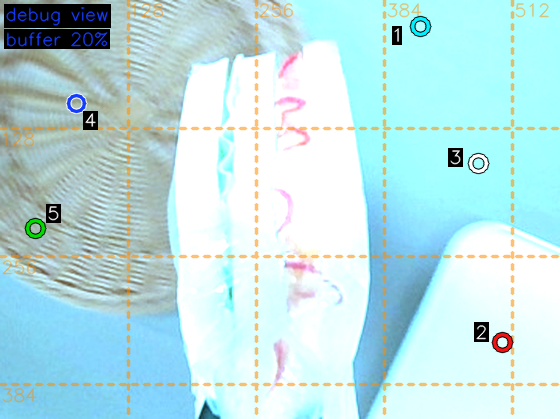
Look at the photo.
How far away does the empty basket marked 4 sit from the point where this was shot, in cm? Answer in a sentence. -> It's 49.0 cm away.
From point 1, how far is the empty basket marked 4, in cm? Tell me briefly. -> approx 27.1 cm
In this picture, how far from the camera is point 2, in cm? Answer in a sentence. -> Its depth is about 46.9 cm.
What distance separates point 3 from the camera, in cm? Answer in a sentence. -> I'd say 45.5 cm.
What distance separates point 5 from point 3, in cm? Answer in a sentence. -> I get 34.6 cm.
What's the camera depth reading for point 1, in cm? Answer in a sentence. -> I'd say 44.8 cm.
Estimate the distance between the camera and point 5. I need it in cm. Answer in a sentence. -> I'd estimate 49.1 cm.
